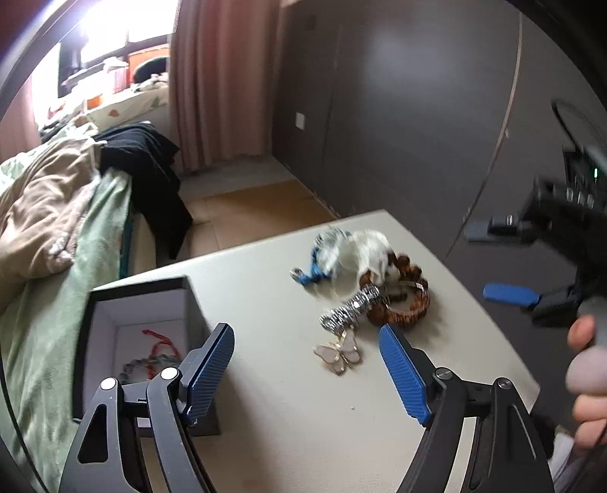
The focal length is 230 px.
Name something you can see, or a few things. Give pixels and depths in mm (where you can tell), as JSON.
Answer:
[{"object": "dark wardrobe wall", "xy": [398, 114], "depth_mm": 596}, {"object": "butterfly brooch", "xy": [338, 351], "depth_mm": 193}, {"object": "white table", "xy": [288, 417], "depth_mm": 152}, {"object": "open black box", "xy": [133, 334], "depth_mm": 175}, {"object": "brown bead bracelet", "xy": [408, 303]}, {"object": "white plastic bag", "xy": [364, 252], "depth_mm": 243}]

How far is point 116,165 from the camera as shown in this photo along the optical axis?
0.46 meters

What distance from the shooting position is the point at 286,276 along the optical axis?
252 mm

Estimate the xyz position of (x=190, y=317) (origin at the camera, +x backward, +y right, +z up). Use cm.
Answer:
(-15.1, -8.3, -3.9)

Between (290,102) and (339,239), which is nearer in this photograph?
(339,239)

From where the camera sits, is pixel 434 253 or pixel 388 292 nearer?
pixel 388 292

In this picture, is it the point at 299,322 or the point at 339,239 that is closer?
the point at 299,322

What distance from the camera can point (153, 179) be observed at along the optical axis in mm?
623

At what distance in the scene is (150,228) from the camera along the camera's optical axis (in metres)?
0.68

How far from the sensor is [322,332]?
20.9 cm

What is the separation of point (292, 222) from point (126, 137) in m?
0.84

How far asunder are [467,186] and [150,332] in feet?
2.32

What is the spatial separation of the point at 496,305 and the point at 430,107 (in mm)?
590

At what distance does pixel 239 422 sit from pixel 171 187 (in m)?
0.90

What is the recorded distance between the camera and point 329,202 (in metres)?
1.12

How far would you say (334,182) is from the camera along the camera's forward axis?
1035 millimetres

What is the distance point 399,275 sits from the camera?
0.793 ft

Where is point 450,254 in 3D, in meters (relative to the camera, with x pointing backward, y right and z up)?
(-0.604, 0.433, 0.028)
